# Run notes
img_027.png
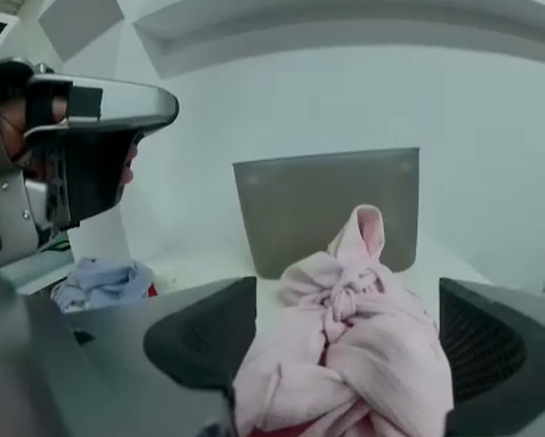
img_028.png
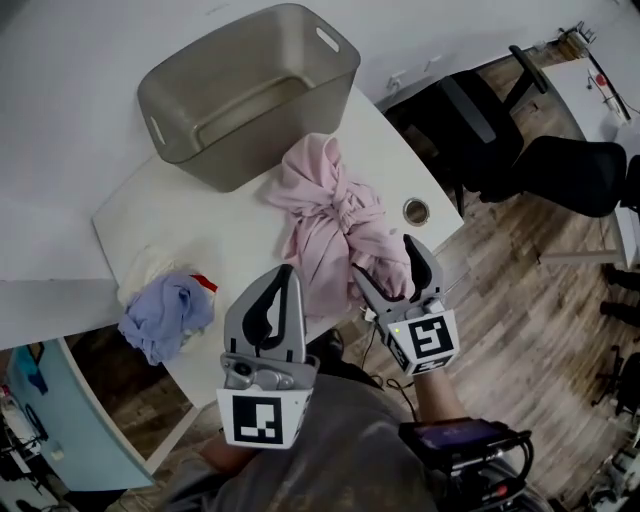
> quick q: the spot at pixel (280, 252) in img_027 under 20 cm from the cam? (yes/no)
no
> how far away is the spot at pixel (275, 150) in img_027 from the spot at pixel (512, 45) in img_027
92.3 cm
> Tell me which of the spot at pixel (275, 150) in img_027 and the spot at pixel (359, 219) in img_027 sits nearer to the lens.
the spot at pixel (359, 219) in img_027
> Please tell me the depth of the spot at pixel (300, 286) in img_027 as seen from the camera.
27.9 cm
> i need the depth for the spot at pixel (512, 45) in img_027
25.6 cm
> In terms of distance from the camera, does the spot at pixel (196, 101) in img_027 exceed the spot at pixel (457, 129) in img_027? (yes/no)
yes
